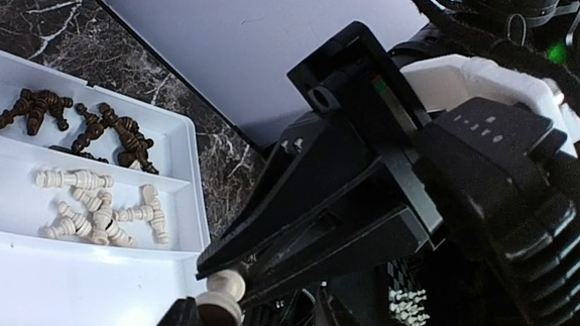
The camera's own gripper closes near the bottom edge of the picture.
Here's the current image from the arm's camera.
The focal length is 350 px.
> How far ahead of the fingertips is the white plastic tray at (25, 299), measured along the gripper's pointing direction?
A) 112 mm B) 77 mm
B)
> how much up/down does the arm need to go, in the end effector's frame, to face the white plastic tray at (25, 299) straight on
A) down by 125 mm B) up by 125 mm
A)
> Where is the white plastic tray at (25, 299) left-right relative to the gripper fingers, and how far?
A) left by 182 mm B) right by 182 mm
A)
